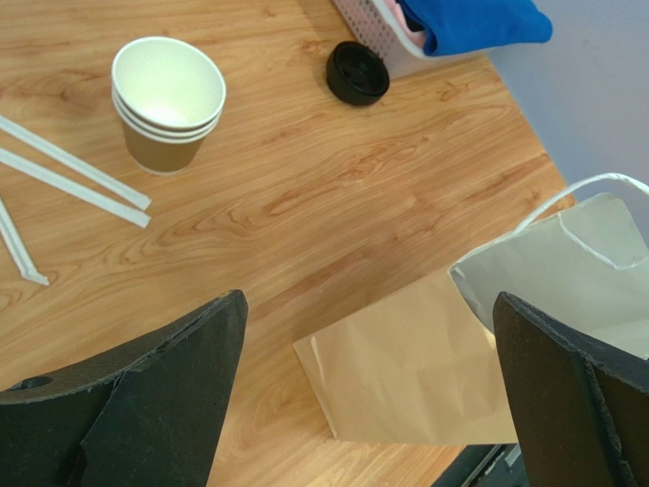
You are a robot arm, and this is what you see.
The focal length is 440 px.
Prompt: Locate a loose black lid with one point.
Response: [357, 73]

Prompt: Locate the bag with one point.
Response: [410, 365]

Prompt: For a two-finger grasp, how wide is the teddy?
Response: can't see any teddy

